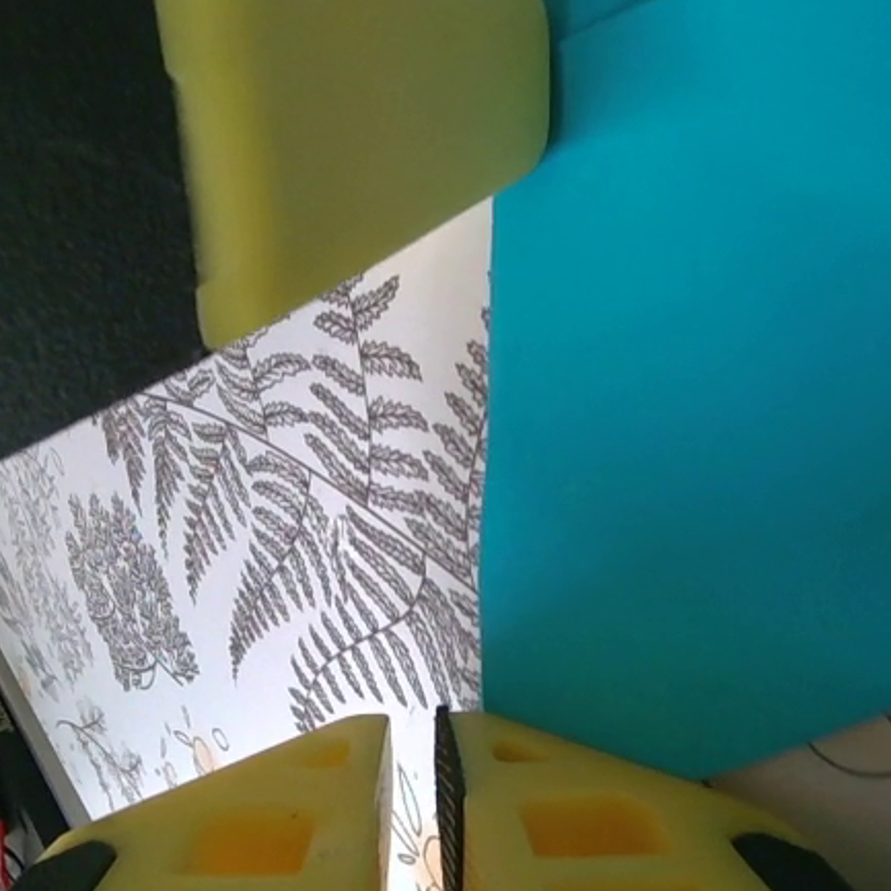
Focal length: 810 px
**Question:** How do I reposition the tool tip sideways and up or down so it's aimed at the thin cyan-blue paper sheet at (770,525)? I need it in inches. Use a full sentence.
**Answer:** Before approaching the thin cyan-blue paper sheet, the arm must first move 1.1 inches right and 1.5 inches up.

